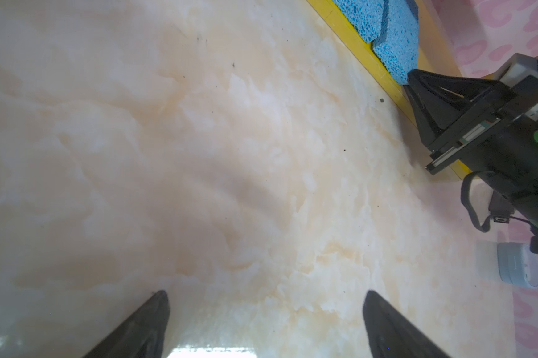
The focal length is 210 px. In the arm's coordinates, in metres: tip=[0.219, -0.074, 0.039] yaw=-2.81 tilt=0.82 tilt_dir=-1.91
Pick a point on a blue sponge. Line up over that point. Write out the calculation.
Blue sponge: at (367, 18)
Spot straight below the gripper: (229, 284)
Error right in the picture ≈ 0.123 m
Error up in the picture ≈ 0.210 m
Picture right, in the arm's axes = (cos(yaw), sin(yaw)) = (cos(-2.81), sin(-2.81)) = (-0.946, -0.326)
Picture up, in the arm's axes = (-sin(yaw), cos(yaw)) = (0.326, -0.946)
Move = error right × picture right + error up × picture up = 0.123 × (-0.946, -0.326) + 0.210 × (0.326, -0.946) = (-0.048, -0.239) m
New position = tip + move = (0.219, -0.074) + (-0.048, -0.239) = (0.171, -0.313) m
Distance to move = √((-0.048)² + (-0.239)²) = 0.244 m
Lined up before the move (within 0.02 m)? 0.244 ≥ 0.02, so no
